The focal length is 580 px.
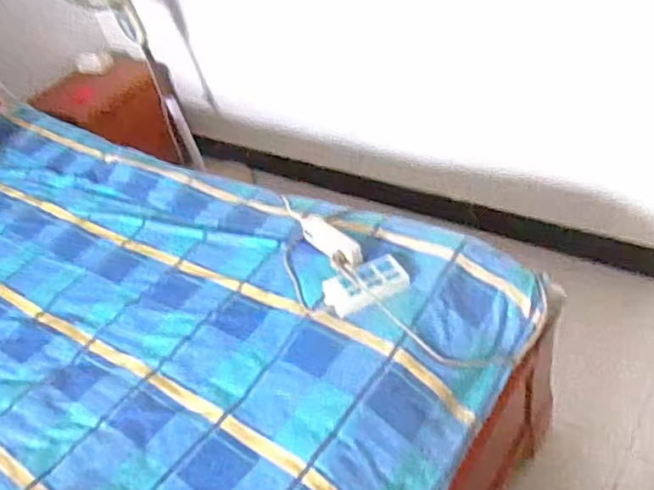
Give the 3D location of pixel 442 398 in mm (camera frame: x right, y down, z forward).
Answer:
(192, 255, 958)

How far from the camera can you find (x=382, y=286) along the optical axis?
1073mm

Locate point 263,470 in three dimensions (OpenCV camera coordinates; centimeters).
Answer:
(-9.6, 34.2, 88.7)

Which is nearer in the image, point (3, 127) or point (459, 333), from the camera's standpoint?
point (459, 333)

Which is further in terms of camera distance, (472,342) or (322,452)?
(472,342)

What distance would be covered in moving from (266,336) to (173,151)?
157.3 cm

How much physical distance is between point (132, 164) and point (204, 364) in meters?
0.845

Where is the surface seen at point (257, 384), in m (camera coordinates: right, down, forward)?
(-0.119, 0.240, 1.005)

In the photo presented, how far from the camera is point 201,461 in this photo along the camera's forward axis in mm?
922

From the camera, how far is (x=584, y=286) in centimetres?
158.2

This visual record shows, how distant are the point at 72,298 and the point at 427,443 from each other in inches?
33.12

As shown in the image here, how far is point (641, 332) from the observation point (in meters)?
1.487

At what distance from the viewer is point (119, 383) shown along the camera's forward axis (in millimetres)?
1066

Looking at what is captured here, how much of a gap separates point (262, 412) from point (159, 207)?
2.356 ft

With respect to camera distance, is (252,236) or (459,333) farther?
(252,236)

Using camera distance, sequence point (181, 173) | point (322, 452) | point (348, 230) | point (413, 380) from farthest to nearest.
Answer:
point (181, 173) → point (348, 230) → point (413, 380) → point (322, 452)

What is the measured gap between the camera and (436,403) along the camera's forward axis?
950 millimetres

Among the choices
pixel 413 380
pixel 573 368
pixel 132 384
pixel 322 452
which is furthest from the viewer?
pixel 573 368

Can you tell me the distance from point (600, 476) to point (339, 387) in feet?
2.447

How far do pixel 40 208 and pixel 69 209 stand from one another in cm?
12.1

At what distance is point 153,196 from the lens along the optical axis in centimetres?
154.4

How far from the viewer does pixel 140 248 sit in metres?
1.408

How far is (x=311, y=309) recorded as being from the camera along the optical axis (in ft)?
3.574
